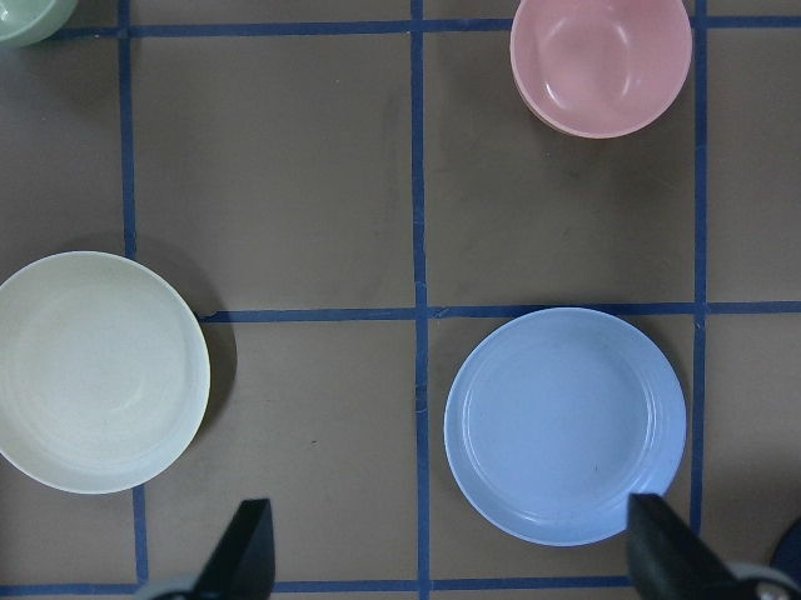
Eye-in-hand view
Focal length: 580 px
Question: Exercise: find the lateral displacement from the fingertips to the light blue plate at (566, 424). Use a full sentence.
Answer: Measured sideways from the fingers, the position of the light blue plate at (566, 424) is 12.7 cm right.

Question: Identify whether the cream-white plate at (100, 370) is left or right of the gripper in the image. Use a full sentence.
Answer: The cream-white plate at (100, 370) is positioned to the gripper's left.

Question: 19 cm forward along the gripper axis — would that still leave it short of the light blue plate at (566, 424)? Return a boolean.
Answer: true

Question: Would moving the gripper 50 cm in its pointing direction leave it still before the cream-white plate at (100, 370)? Return a boolean.
Answer: false

